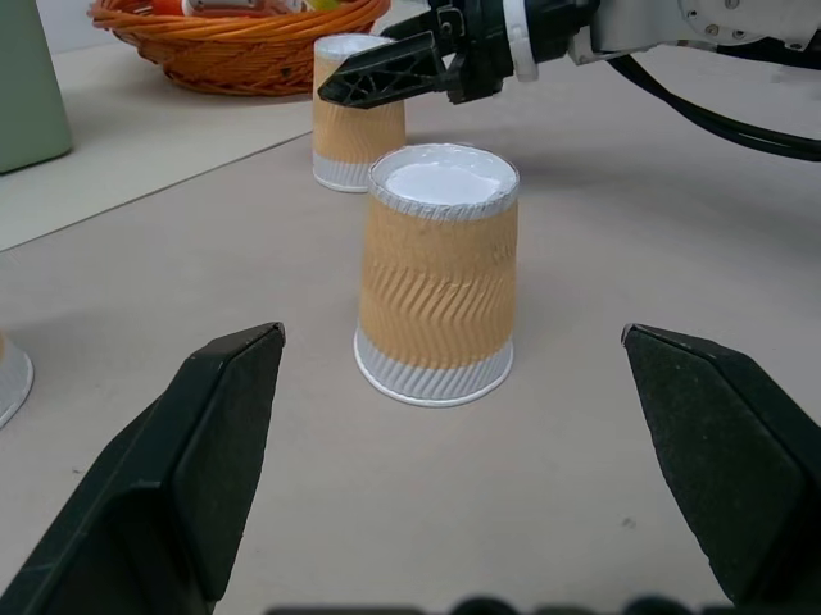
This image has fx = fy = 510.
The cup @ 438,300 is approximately six centimetres in width.
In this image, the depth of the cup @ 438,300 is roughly nineteen centimetres.
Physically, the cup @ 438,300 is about ten centimetres in length.
